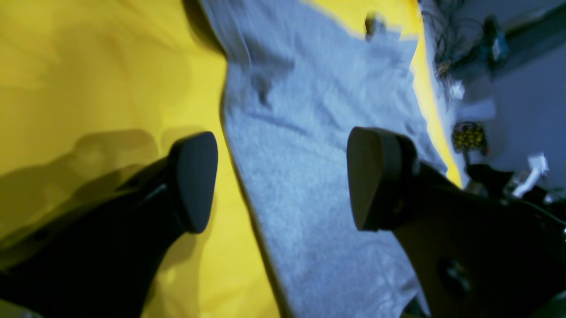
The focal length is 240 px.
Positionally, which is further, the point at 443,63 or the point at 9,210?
the point at 443,63

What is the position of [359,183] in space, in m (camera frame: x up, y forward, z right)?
(-0.008, 0.093, 0.028)

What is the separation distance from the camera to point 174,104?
0.17 m

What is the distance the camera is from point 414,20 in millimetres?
612

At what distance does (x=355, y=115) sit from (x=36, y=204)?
0.32m

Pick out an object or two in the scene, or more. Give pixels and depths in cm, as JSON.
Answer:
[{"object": "yellow cloth", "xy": [88, 88], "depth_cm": 14.0}]

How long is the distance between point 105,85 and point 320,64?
8.80 inches

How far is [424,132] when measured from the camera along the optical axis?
0.52 meters

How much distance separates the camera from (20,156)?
0.12m

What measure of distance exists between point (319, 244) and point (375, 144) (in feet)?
0.61

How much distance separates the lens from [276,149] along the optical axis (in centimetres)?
22.5

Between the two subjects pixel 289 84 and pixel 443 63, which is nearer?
pixel 289 84

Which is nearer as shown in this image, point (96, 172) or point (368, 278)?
point (96, 172)

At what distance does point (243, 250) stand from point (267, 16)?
222 mm

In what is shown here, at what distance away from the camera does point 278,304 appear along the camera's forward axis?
202 millimetres

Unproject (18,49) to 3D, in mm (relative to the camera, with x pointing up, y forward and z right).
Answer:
(59, 122, -141)

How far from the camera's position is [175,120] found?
6.70 inches

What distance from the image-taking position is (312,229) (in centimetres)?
24.3
